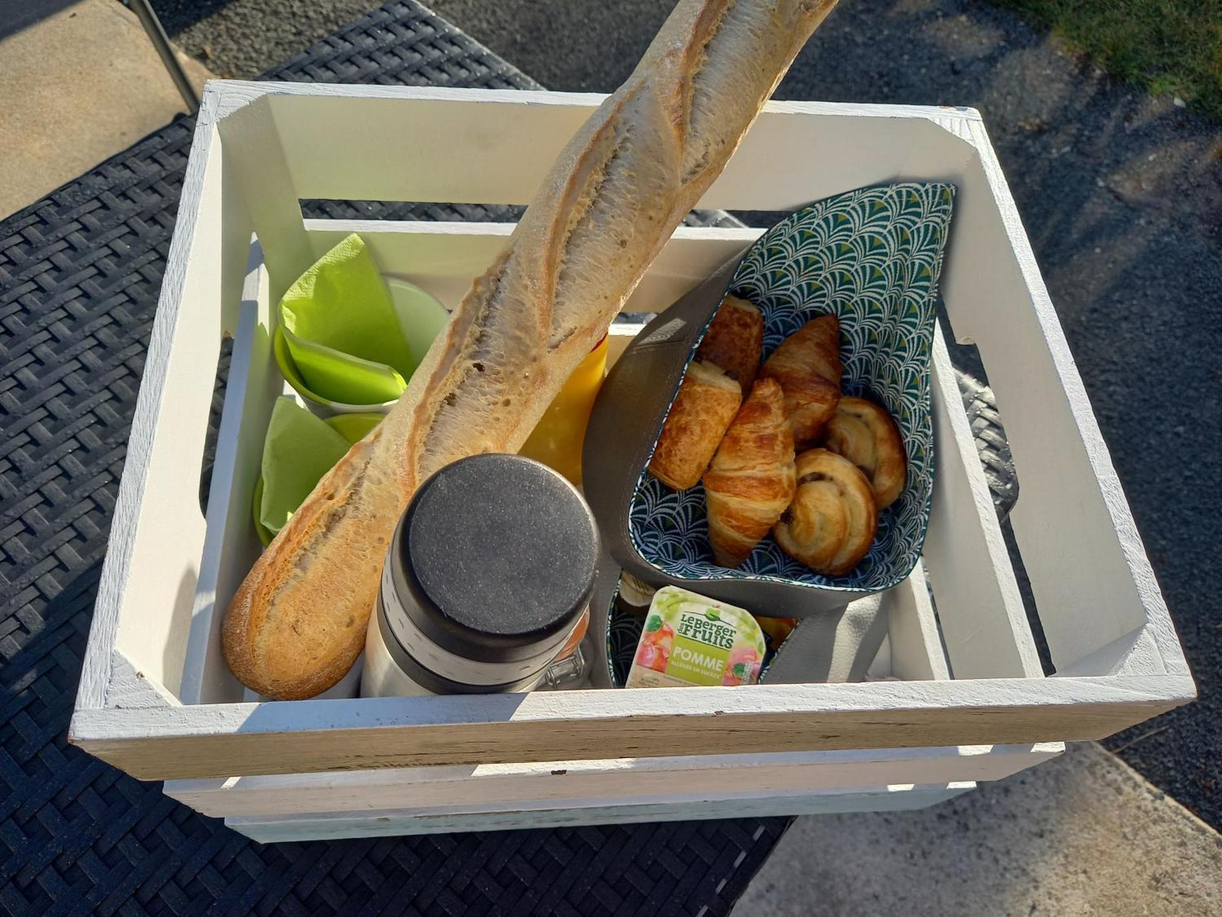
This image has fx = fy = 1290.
Operator: Can you measure the orange juice bottle at pixel (568, 417) to the croissant at pixel (750, 474) in centimetres? Reply in plain English.
Robot: Estimated: 11.1 centimeters.
Operator: please estimate depth for the croissant at pixel (750, 474)
[centimetres] Reply in plain English.
Robot: Around 59.1 centimeters.
Operator: Distance of the green paper napkin at pixel (346, 329) from the lens in centimetres? Reply in plain English.
Robot: Estimated at 61.8 centimeters.
